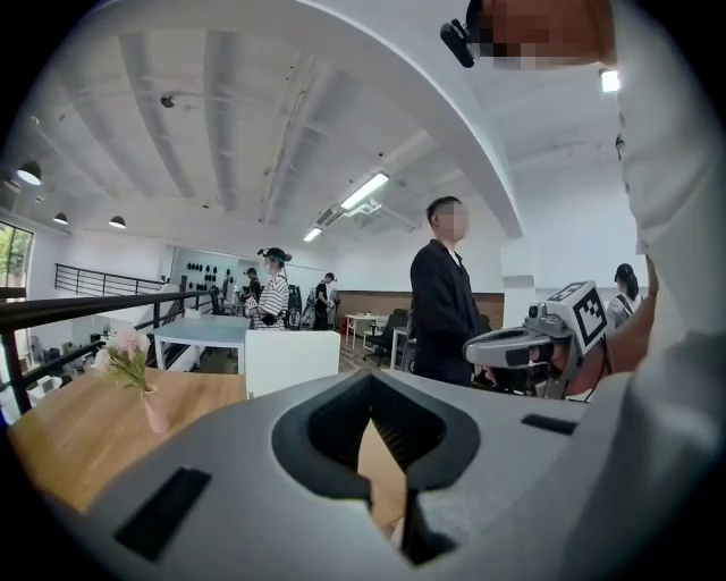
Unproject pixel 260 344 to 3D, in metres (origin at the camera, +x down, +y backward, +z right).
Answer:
(0.138, -0.354, -0.246)

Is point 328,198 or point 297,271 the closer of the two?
point 328,198

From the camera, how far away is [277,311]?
4.528 ft

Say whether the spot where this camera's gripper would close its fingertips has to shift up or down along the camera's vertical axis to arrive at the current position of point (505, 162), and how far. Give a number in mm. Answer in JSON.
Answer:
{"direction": "up", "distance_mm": 1543}

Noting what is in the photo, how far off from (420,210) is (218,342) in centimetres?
391.4

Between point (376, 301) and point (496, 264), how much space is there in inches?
114.00

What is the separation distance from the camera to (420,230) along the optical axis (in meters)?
3.468

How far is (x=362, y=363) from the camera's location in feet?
9.636

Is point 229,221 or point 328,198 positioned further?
point 229,221

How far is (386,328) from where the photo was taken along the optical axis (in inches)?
139.88

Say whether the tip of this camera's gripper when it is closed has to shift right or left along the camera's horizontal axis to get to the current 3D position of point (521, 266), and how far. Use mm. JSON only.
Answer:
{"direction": "right", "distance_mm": 1997}

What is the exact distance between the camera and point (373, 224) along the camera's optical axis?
14.240ft

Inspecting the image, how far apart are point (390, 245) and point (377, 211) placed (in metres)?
1.242

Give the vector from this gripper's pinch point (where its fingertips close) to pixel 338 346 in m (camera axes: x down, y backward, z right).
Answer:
(0.122, -0.364, -0.084)

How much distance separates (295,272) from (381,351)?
149.97 inches

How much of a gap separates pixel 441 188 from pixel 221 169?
454.9 cm

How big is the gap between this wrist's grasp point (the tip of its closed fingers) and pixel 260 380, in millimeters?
401

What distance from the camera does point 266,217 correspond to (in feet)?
15.250

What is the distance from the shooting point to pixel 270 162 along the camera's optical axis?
2.635 m

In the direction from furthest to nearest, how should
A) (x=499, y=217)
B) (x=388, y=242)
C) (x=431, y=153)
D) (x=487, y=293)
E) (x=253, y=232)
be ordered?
(x=253, y=232), (x=388, y=242), (x=487, y=293), (x=431, y=153), (x=499, y=217)

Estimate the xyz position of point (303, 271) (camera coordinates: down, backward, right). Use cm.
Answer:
(-48.4, -553.4, -206.6)

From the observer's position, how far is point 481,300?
2407 mm

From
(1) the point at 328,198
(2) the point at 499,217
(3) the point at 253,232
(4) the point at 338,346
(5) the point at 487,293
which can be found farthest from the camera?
(3) the point at 253,232

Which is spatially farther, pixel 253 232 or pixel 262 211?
pixel 253 232

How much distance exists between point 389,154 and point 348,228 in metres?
2.828

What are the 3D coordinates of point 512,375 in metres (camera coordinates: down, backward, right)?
(0.105, -0.151, 0.173)

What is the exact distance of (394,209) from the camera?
359.7 centimetres
